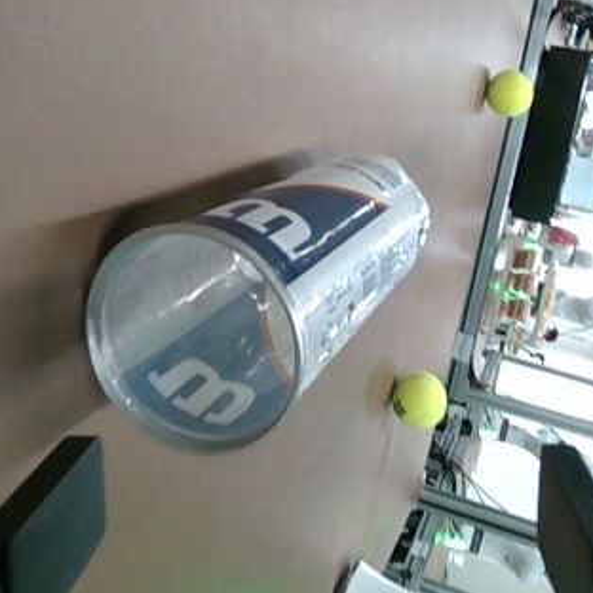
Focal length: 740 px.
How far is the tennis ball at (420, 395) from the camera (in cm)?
88.3
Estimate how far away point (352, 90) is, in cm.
45.7
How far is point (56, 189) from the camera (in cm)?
20.9
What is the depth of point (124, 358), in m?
0.254
